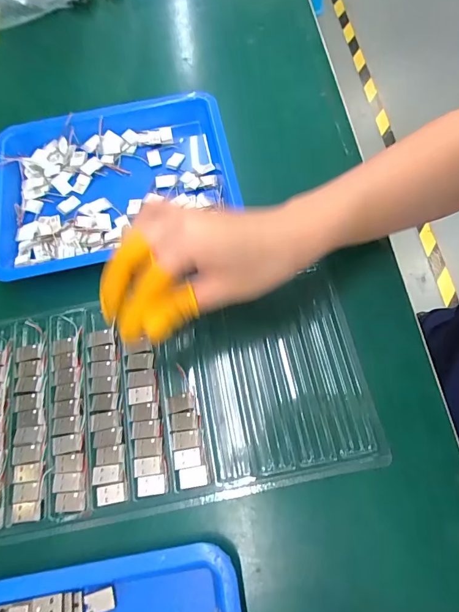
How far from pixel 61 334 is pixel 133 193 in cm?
14.7

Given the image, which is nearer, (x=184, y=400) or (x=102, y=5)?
(x=184, y=400)

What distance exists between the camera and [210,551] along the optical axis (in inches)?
9.10

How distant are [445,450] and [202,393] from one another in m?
0.176

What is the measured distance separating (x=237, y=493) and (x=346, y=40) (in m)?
1.843

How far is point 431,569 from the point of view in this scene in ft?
0.796

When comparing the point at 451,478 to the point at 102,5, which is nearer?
the point at 451,478

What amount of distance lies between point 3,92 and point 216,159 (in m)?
0.615

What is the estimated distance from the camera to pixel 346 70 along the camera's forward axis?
149.4 cm

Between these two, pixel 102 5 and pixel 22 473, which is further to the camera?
pixel 102 5

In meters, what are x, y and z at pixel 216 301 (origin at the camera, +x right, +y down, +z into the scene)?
(-0.008, -0.003, 0.246)

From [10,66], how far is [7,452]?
0.707 meters

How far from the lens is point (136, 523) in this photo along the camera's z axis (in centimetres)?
26.2

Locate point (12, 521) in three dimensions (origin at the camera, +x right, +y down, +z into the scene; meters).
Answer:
(-0.143, 0.143, 0.260)

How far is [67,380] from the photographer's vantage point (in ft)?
0.963

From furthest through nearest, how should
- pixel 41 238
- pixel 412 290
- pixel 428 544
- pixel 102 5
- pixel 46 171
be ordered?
pixel 412 290 > pixel 102 5 > pixel 46 171 > pixel 41 238 > pixel 428 544

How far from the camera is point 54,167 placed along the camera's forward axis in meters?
0.380

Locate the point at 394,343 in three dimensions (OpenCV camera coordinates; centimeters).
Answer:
(13.2, 3.0, 30.3)

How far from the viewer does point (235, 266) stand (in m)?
0.236

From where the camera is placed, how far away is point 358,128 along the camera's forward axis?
135.4 centimetres

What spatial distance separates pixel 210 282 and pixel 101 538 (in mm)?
188

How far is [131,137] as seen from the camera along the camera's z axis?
0.388m

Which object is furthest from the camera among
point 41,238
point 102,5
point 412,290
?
point 412,290
